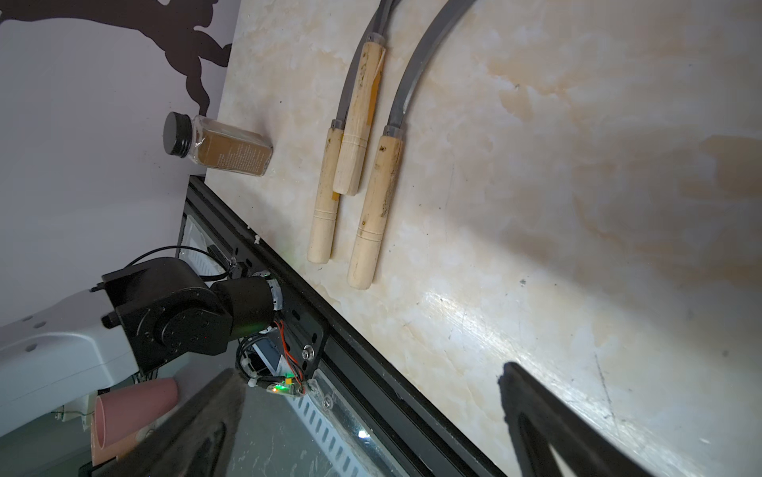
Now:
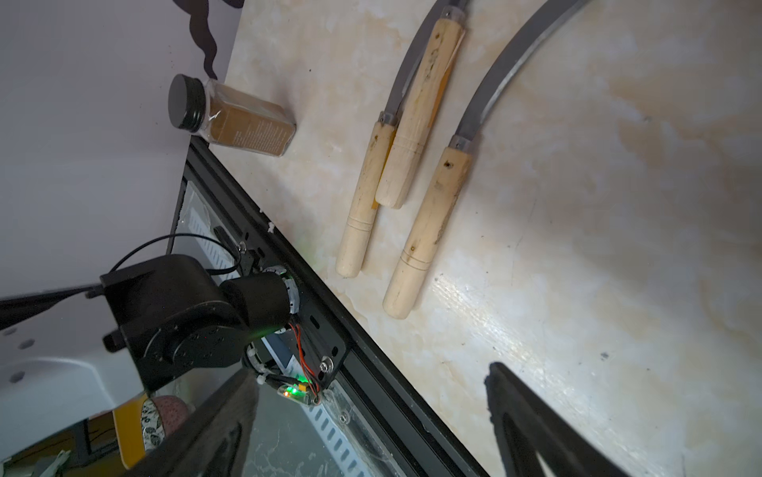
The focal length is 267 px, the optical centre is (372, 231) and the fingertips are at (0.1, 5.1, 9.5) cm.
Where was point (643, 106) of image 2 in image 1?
[513, 77]
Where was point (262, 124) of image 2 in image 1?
[241, 146]
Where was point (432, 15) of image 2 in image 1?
[361, 42]
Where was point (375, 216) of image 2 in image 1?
[337, 207]
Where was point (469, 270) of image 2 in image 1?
[414, 236]
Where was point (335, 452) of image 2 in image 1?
[324, 443]
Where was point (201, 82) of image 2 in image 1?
[189, 117]
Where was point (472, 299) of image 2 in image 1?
[419, 261]
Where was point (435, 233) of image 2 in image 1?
[380, 206]
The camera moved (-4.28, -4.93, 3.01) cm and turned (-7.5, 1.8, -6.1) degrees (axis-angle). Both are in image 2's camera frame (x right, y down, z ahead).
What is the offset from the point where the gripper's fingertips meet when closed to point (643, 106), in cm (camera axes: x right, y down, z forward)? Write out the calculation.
Match in image 1: (513, 77)
Lens distortion: small
Without the rotation = (513, 77) rotated by (7.5, -1.8, 6.1) degrees = (532, 47)
Shift in x = 532 − 643 = -111 px
Pixels from centre = 532 − 372 = 160 px
Depth = (focal length × move right − pixels from centre × move ahead) / shift = (267 × (-4.28) − 160 × 3.01) / (-111) = (-1142.76 − 481.6) / (-111) = -1624.36 / (-111) = 14.6 cm
Right of the camera ≈ 14.9 cm
Down from the camera ≈ -6.4 cm
From the fingertips = (right, down, depth) − fingertips = (14.9, -6.4, 14.6) − (0.1, 5.1, 9.5) = (14.8, -11.5, 5.1) cm
Between the fingers? no
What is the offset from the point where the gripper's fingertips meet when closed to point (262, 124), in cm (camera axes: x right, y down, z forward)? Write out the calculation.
Match in image 1: (241, 146)
Lens distortion: small
Without the rotation = (241, 146) rotated by (7.5, -1.8, 6.1) degrees = (235, 89)
Shift in y = 89 − 124 = -35 px
Pixels from centre = 89 − 231 = -142 px
Depth = (focal length × move down − pixels from centre × move ahead) / shift = (267 × (-4.93) − (-142) × 3.01) / (-35) = (-1316.31 − (-427.42)) / (-35) = -888.89 / (-35) = 25.4 cm
Right of the camera ≈ -10.6 cm
Down from the camera ≈ -9.5 cm
From the fingertips = (right, down, depth) − fingertips = (-10.6, -9.5, 25.4) − (0.1, 5.1, 9.5) = (-10.7, -14.6, 15.9) cm
Between the fingers? no
